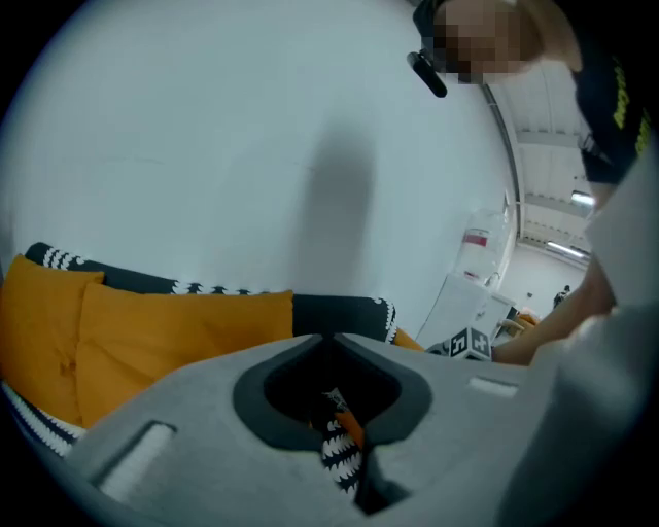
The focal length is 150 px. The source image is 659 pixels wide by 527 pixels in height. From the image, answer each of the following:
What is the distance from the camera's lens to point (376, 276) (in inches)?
23.91

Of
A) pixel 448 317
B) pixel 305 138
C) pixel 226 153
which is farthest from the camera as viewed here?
pixel 448 317

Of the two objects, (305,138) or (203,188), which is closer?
(203,188)

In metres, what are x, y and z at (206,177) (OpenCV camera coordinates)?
(-0.293, -0.201, 0.287)

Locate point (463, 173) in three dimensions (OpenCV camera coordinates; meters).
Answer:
(0.818, -0.540, 0.697)

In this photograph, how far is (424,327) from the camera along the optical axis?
0.960m

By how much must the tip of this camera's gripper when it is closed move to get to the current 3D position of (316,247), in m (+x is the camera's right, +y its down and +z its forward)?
(-0.047, -0.096, 0.354)

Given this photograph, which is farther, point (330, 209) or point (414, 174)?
point (414, 174)

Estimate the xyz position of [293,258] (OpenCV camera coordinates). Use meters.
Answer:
(-0.104, -0.008, 0.445)

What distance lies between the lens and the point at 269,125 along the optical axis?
30.3 centimetres

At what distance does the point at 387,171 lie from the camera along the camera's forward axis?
0.481m

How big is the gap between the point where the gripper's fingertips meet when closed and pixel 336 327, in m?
0.420

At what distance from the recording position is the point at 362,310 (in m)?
0.556

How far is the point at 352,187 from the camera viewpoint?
44.9cm

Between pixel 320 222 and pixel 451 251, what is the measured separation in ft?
2.943

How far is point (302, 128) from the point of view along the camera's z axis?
33.7cm

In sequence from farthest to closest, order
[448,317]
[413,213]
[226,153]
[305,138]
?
[448,317] > [413,213] > [305,138] > [226,153]

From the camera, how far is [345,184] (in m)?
0.437

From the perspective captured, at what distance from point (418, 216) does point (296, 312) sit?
621mm

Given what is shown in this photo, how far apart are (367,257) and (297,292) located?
0.275 metres

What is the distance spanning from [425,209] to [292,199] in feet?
1.913

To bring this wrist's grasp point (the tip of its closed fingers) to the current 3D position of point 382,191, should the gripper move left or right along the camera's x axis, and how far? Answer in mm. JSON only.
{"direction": "right", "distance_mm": 175}

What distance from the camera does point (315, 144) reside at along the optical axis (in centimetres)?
36.5

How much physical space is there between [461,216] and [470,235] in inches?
5.94

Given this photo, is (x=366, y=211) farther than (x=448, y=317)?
No

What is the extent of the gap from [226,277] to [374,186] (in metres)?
0.530

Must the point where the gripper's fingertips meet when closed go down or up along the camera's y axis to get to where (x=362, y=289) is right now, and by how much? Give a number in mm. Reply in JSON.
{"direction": "down", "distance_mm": 57}
